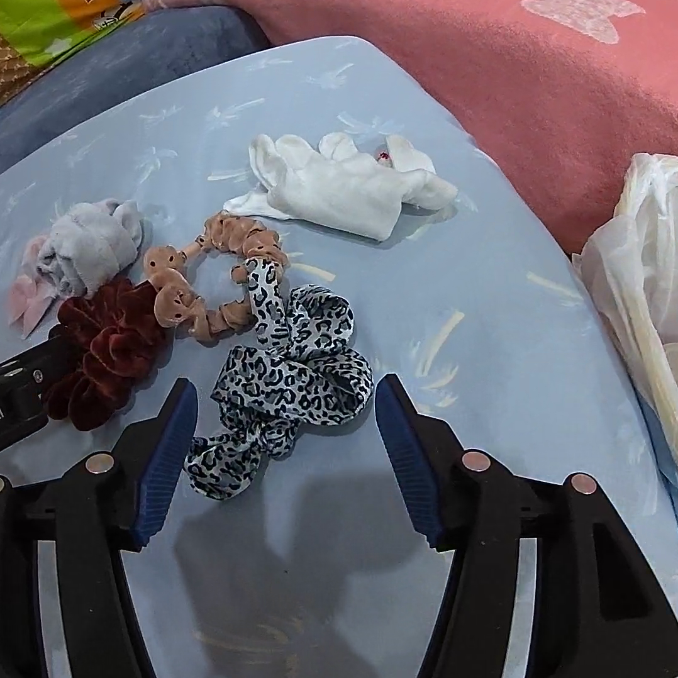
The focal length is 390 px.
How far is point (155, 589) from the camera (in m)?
0.123
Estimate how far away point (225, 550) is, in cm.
12.9
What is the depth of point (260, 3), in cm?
49.9
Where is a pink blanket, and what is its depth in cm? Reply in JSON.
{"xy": [568, 64], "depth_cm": 22.0}
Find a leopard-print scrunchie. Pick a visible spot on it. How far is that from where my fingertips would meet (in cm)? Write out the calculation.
Where the fingertips would meet: at (289, 400), depth: about 12.9 cm
Leopard-print scrunchie: at (302, 373), depth: about 14.3 cm
Forward = object depth - fingertip depth = 14.3 - 12.9 = 1.4 cm
Right of the fingertips: about 0.5 cm
Down from the fingertips: about -0.6 cm
Distance = sqrt(forward^2 + right^2 + down^2) = sqrt(1.4^2 + 0.5^2 + (-0.6)^2) = 1.6 cm
